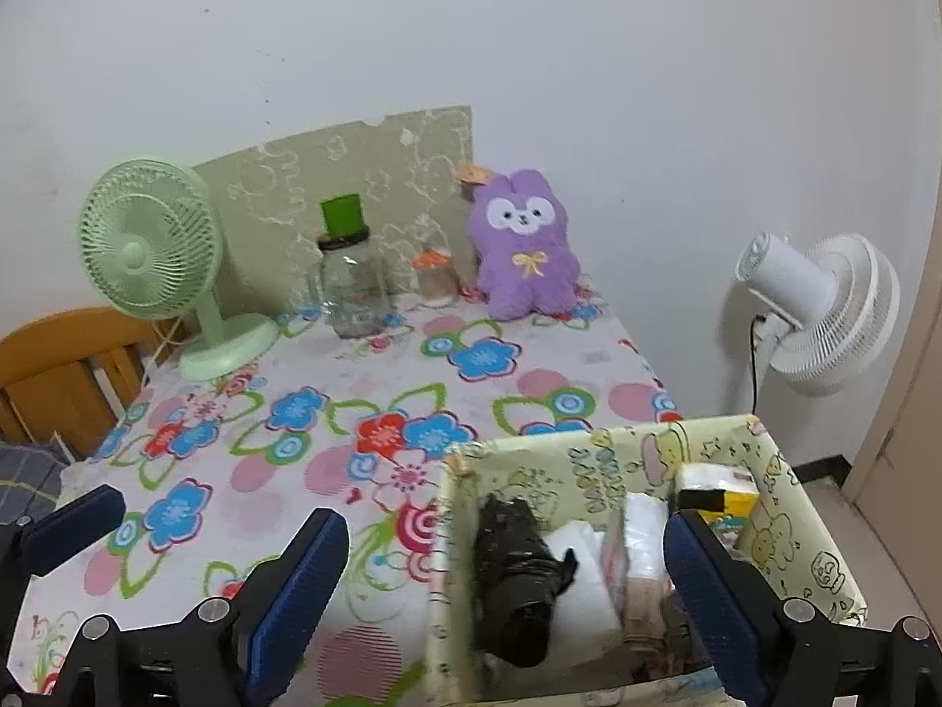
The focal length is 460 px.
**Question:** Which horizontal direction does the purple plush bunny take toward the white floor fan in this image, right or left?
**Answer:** right

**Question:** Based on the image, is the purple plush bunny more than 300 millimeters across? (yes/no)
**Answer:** no

